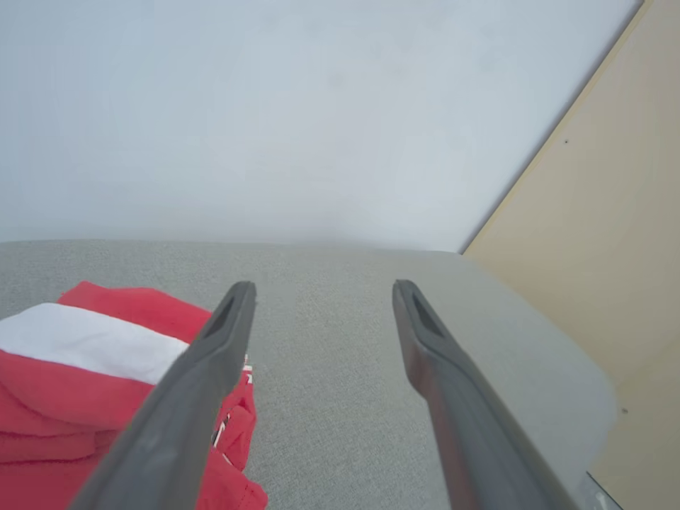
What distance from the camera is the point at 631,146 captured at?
2.340ft

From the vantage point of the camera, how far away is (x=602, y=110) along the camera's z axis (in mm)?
761

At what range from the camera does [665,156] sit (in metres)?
0.67

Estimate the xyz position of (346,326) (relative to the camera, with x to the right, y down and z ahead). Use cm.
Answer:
(0.7, 8.8, 41.9)

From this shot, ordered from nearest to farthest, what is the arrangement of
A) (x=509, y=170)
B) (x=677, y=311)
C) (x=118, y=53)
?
(x=118, y=53) → (x=677, y=311) → (x=509, y=170)

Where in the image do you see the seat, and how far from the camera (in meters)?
(342, 341), 0.395 meters

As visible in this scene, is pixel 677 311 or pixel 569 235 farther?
pixel 569 235

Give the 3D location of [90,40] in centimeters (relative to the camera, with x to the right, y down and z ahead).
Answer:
(-28.4, -24.4, 39.2)

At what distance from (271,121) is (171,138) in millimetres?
152

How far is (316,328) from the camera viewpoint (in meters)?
0.39

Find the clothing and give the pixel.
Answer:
(60,382)

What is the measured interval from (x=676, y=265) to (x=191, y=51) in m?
0.91

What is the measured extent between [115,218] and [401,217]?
0.60 m

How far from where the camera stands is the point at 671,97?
656mm

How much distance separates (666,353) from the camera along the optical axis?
2.145ft

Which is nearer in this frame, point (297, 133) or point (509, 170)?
point (297, 133)

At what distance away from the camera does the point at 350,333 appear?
409 mm

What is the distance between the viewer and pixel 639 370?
0.69 metres

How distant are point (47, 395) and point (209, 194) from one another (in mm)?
478
